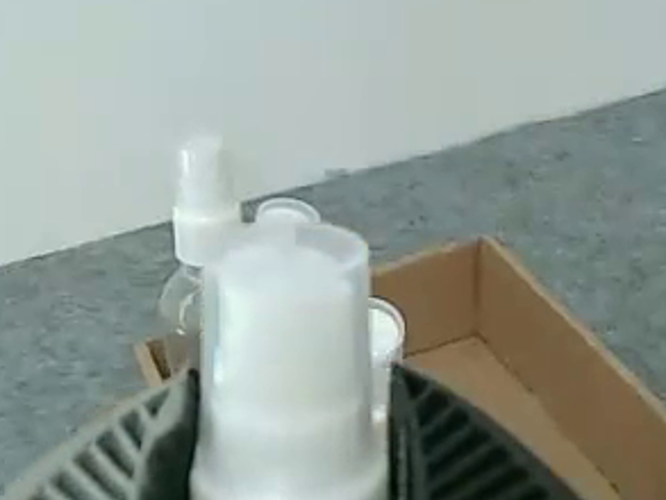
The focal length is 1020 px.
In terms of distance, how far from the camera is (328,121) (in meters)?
0.631

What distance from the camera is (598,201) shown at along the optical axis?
606mm

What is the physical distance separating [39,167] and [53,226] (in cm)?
3.8

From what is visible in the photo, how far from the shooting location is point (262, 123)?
61.2 cm

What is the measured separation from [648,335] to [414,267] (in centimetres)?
12.6

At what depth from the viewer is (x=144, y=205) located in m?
0.603

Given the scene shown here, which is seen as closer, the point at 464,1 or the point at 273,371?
the point at 273,371

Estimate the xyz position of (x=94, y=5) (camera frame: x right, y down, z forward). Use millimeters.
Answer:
(-124, -127, 530)

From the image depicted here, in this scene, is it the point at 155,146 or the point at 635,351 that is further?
the point at 155,146

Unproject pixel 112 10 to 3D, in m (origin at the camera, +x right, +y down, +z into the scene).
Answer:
(-0.116, -0.126, 0.536)

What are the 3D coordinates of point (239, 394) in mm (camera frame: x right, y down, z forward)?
(-10, 16, 114)

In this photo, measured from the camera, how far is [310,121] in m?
0.626

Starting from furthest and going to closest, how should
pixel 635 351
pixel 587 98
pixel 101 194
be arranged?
1. pixel 587 98
2. pixel 101 194
3. pixel 635 351

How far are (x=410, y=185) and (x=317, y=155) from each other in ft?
0.202

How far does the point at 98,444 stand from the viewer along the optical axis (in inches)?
4.34

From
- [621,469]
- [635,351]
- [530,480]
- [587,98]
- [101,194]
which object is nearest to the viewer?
[530,480]

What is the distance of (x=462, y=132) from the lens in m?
0.676

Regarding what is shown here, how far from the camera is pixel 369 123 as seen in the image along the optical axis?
2.116 ft

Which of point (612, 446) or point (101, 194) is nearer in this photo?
point (612, 446)

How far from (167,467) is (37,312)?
0.441 metres

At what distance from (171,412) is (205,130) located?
0.490 m

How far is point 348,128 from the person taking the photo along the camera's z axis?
2.102ft

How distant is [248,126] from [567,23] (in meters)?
0.223
